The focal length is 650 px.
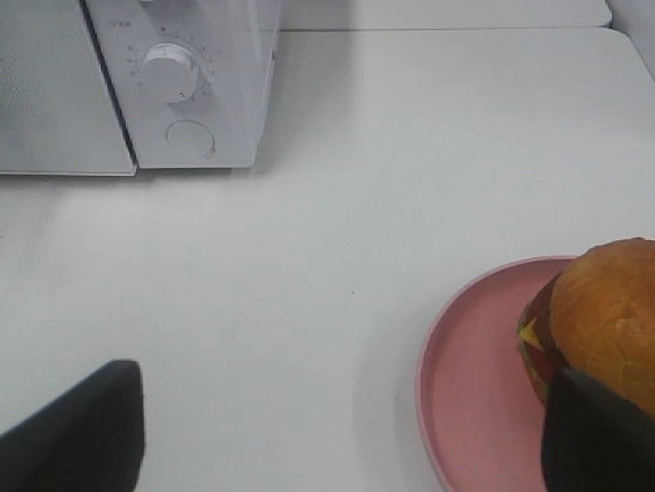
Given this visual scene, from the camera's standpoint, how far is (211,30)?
44.0 centimetres

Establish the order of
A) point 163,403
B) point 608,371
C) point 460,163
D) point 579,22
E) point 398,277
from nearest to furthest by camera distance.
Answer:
point 608,371 → point 163,403 → point 398,277 → point 460,163 → point 579,22

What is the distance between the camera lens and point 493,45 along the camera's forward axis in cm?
66.8

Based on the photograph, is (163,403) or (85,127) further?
(85,127)

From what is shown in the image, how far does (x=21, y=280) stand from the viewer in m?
0.468

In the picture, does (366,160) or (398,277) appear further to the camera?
(366,160)

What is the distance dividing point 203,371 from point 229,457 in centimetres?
6.0

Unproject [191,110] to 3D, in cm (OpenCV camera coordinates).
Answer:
(-10.0, -10.0, 48.7)

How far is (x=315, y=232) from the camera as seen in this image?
49.1cm

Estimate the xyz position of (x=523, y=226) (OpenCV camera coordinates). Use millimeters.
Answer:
(147, -15, 489)

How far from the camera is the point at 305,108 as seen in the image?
60.2 centimetres

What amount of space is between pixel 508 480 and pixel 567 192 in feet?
0.829

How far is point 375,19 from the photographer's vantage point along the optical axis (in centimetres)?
71.4

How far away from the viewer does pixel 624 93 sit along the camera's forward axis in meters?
0.602

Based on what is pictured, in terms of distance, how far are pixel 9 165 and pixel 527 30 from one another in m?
0.514

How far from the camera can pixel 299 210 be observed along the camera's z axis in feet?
1.668

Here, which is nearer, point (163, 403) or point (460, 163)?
point (163, 403)

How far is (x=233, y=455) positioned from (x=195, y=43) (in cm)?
26.8

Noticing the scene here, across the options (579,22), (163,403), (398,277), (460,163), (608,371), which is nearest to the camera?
(608,371)

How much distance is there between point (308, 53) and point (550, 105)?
0.805 feet

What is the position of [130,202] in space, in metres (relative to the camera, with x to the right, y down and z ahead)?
(-0.154, -0.034, 0.521)

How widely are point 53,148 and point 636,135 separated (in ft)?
1.574

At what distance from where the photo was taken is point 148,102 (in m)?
0.482
